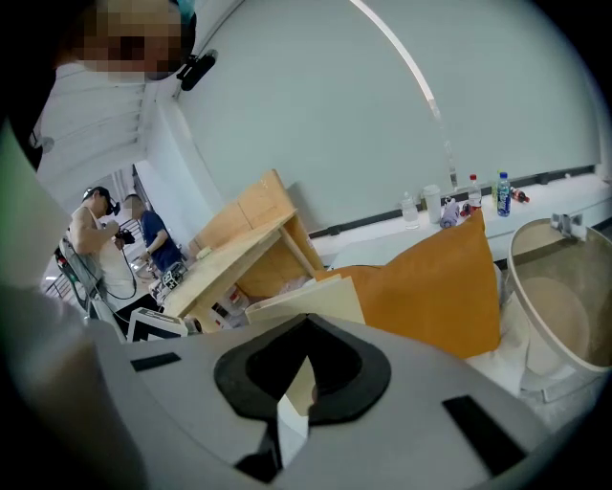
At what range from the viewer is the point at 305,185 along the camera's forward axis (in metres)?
0.913

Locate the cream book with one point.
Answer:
(311, 299)

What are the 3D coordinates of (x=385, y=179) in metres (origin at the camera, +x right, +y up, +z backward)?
(0.429, 0.358, -0.706)

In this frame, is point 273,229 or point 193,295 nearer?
point 193,295

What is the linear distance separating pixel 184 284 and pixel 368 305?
0.782m

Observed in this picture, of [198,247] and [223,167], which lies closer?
[223,167]

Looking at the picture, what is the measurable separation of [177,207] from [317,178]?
188.5 cm

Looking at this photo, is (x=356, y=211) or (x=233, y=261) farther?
(x=356, y=211)

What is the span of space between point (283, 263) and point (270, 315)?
89.4cm

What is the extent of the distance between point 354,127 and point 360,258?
2.217 ft

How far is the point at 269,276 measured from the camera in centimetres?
123.5

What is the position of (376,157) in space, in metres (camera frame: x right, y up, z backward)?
(0.364, 0.463, -0.664)

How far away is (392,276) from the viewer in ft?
1.005

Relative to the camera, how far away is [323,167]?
0.802 m

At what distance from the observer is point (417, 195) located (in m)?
0.674

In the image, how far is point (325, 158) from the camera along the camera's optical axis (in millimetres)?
772

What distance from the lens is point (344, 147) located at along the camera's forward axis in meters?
0.699

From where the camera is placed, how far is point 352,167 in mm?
746
